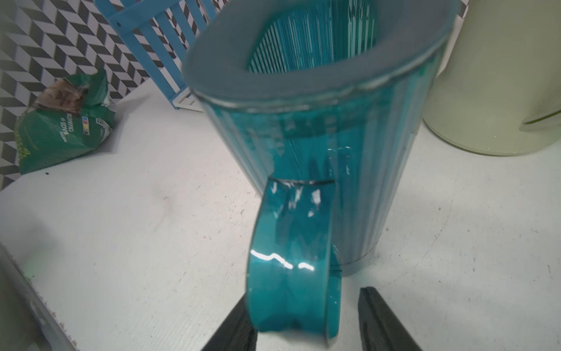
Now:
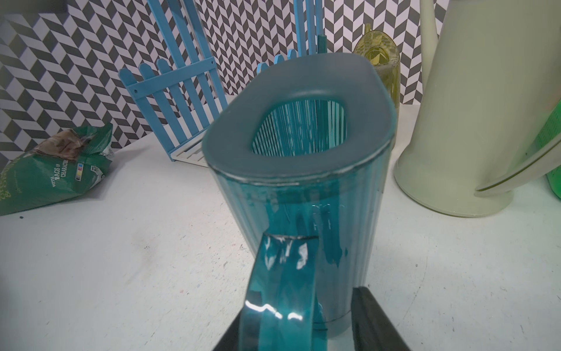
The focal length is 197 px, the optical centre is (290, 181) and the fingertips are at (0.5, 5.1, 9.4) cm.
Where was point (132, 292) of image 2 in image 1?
[160, 238]
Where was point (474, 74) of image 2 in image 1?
out of view
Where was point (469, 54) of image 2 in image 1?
out of view
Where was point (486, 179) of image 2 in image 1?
[537, 109]
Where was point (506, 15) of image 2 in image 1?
out of view
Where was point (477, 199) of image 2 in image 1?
[521, 135]
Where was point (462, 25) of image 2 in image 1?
out of view
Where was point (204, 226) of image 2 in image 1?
[217, 175]
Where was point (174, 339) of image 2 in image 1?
[204, 277]
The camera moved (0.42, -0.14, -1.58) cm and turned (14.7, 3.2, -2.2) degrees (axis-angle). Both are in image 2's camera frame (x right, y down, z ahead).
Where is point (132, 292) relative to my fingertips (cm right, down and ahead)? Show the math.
Same point in image 1: (160, 238)
Lens distortion: small, but non-square pixels can throw off triangulation
Estimated depth ≈ 22.1 cm
Right of the camera ≈ -17.9 cm
Down from the camera ≈ 11.7 cm
Offset = (right, down, depth) − fingertips = (-17.9, 11.7, 22.1) − (0.5, 5.1, 9.4) = (-18.4, 6.6, 12.7) cm
Would closing now pinch that exact spot? no
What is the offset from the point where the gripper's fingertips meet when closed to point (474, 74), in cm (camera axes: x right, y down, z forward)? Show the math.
Same point in image 1: out of view, so can't triangulate
Estimated depth ≈ 16.8 cm
Right of the camera ≈ 15.8 cm
Down from the camera ≈ -8.6 cm
Offset = (right, down, depth) − fingertips = (15.8, -8.6, 16.8) − (0.5, 5.1, 9.4) = (15.3, -13.7, 7.4) cm
Would closing now pinch that exact spot? no
